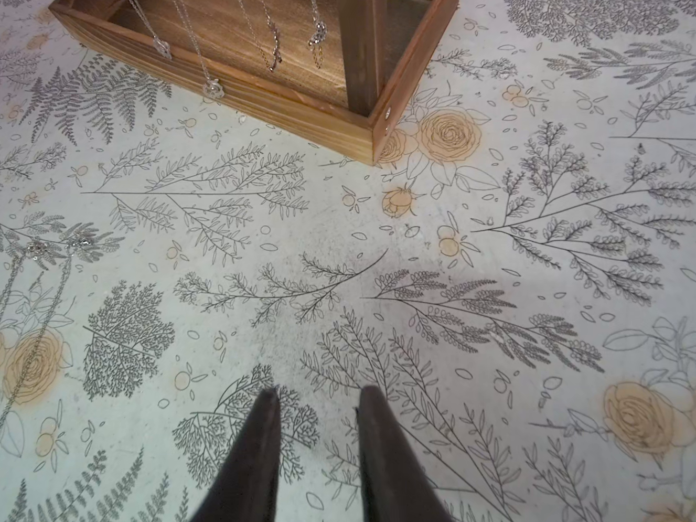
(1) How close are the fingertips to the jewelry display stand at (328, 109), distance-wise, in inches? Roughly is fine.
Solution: 6
